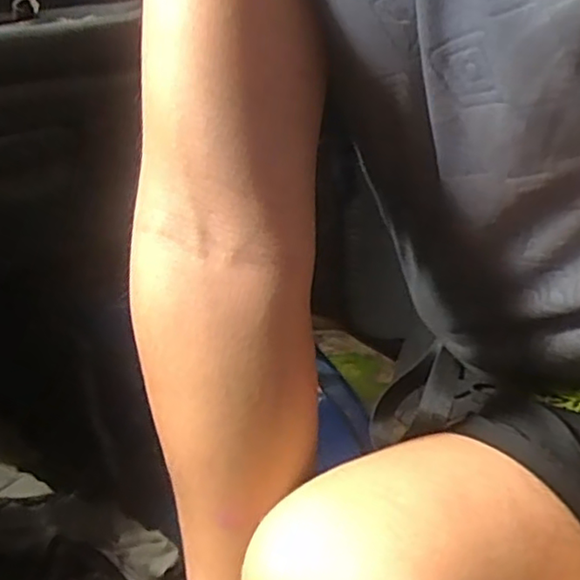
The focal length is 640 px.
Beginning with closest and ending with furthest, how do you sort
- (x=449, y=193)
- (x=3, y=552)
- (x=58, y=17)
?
(x=449, y=193), (x=58, y=17), (x=3, y=552)

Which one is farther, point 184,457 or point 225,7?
point 184,457

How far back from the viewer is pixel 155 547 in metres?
0.640

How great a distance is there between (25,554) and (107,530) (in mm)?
100

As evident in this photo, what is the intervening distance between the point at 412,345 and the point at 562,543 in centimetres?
42.6

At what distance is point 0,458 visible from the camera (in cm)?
75.5

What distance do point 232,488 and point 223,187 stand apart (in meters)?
0.134

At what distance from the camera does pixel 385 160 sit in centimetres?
32.1

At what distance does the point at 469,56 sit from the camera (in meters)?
0.226

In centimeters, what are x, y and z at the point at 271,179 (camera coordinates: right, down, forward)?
(-0.8, -4.6, 26.5)

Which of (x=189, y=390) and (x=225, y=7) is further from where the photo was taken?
(x=189, y=390)

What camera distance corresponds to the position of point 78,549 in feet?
2.080

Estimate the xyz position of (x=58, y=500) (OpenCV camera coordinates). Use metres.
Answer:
(-0.281, 0.254, 0.754)

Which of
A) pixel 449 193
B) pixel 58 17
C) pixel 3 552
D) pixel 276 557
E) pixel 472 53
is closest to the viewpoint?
pixel 472 53

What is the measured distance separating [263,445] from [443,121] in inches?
6.16

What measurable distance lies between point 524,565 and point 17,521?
24.91 inches

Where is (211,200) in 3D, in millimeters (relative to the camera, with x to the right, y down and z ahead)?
(-33, -38, 266)

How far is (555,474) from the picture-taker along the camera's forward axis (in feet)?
0.955

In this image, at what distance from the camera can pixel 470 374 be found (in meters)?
0.539

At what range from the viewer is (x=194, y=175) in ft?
0.863

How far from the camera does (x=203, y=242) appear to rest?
27.4 centimetres

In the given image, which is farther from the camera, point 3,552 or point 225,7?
point 3,552

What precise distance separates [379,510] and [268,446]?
0.058m
